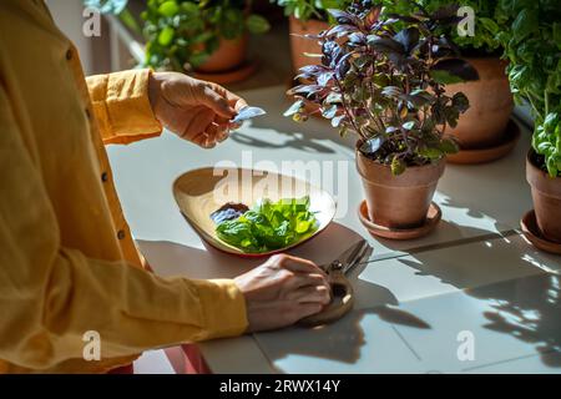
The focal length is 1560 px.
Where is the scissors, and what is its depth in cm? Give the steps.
Position in the image: (339, 284)
Endpoints: (319, 324), (363, 238)
Apparent span = sqrt((363 - 319)^2 + (324 - 238)^2) = 97 px
Actual span: about 13.5 cm
Depth = focal length * actual span / apparent span = 1560 * 13.5 / 97 = 217.1 cm
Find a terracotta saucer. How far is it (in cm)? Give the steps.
Position in the image: (400, 232)
Endpoints: (364, 225), (439, 221)
Apparent span = sqrt((439 - 364)^2 + (225 - 221)^2) = 75 px
Actual span: about 11.1 cm
Depth = focal length * actual span / apparent span = 1560 * 11.1 / 75 = 230.9 cm
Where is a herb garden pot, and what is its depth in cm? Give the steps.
Position in the image: (484, 109)
Endpoints: (476, 162), (491, 57)
Apparent span = sqrt((491 - 476)^2 + (162 - 57)^2) = 106 px
Actual span: about 17.0 cm
Depth = focal length * actual span / apparent span = 1560 * 17.0 / 106 = 250.2 cm
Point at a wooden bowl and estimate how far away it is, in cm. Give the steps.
Position in the image: (246, 192)
Endpoints: (175, 197), (334, 202)
Apparent span = sqrt((334 - 175)^2 + (202 - 197)^2) = 159 px
Actual span: about 24.6 cm
Depth = focal length * actual span / apparent span = 1560 * 24.6 / 159 = 241.4 cm
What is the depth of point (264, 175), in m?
2.431
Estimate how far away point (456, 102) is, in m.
2.200
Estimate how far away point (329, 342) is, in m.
2.096
